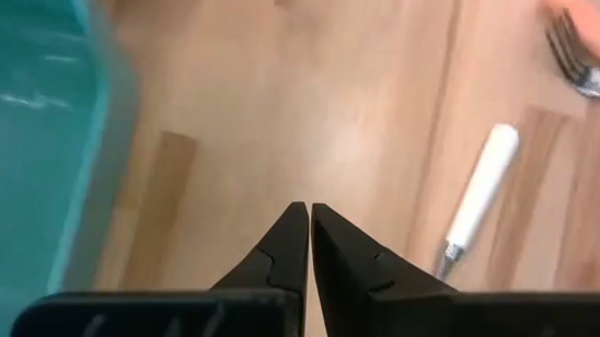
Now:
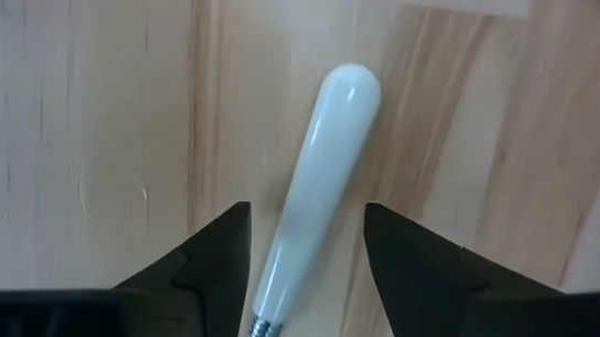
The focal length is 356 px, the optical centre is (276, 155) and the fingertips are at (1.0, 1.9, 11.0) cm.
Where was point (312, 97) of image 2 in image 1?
[486, 136]
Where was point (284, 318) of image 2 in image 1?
[468, 245]
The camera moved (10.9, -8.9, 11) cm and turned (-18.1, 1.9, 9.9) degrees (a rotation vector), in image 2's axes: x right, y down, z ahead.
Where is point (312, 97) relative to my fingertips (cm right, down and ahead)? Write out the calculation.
In image 1: (486, 136)
Lens distortion: small
Without the rotation = (486, 136) rotated by (18.1, -1.9, -9.9) degrees = (471, -19)
Shift in x = 471 - 312 = 159 px
Pixels from centre = 471 - 276 = 195 px
Depth = (focal length · move right - pixels from centre · move ahead) / shift = (356 · 10.9 - 195 · 11) / 159 = (3880.4 - 2145) / 159 = 1735.4 / 159 = 10.9 cm
Right of the camera = (x - centre x) · depth / focal length = (312 - 276) · 10.9 / 356 = 1.1 cm
Down from the camera = (y - centre y) · depth / focal length = (97 - 155) · 10.9 / 356 = -1.8 cm
From the fingertips = (right, down, depth) - fingertips = (1.1, -1.8, 10.9) - (1.0, 1.9, 11.0) = (0.1, -3.7, -0.1) cm
Would the fingertips close on that exact spot? no
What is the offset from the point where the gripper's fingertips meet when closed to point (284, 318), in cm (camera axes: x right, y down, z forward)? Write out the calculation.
In image 1: (468, 245)
Lens distortion: small
Without the rotation = (468, 245) rotated by (18.1, -1.9, -9.9) degrees = (453, 99)
Shift in y = 99 - 318 = -219 px
Pixels from centre = 99 - 155 = -56 px
Depth = (focal length · move down - pixels from centre · move ahead) / shift = (356 · (-8.9) - (-56) · 11) / (-219) = (-3168.4 - (-616)) / (-219) = -2552.4 / (-219) = 11.7 cm
Right of the camera = (x - centre x) · depth / focal length = (284 - 276) · 11.7 / 356 = 0.3 cm
Down from the camera = (y - centre y) · depth / focal length = (318 - 155) · 11.7 / 356 = 5.4 cm
From the fingertips = (right, down, depth) - fingertips = (0.3, 5.4, 11.7) - (1.0, 1.9, 11.0) = (-0.7, 3.5, 0.7) cm
Would the fingertips close on that exact spot? no
